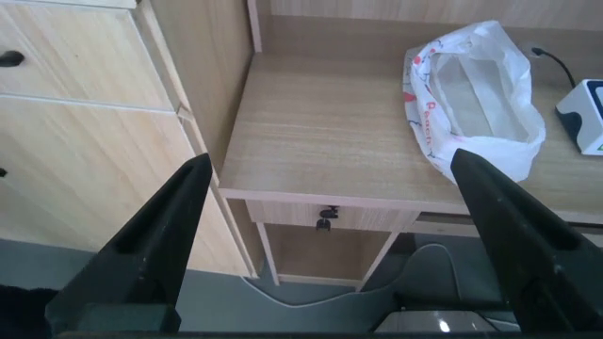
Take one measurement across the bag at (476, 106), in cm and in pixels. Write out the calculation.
True size ≈ 21.0 cm
Endpoints: (409, 123), (530, 94)
Size in pixels = √((530 − 409)² + (123 − 94)²) = 124 px
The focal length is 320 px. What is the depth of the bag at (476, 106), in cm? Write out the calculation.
Distance = focal length × true size ÷ size in pixels = 320 × 21.0 ÷ 124 = 54.2 cm
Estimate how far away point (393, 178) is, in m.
0.474
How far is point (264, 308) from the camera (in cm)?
103.9
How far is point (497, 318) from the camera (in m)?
1.016
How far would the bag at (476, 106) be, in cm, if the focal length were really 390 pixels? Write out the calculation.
Distance = focal length × true size ÷ size in pixels = 390 × 21.0 ÷ 124 = 66.0 cm
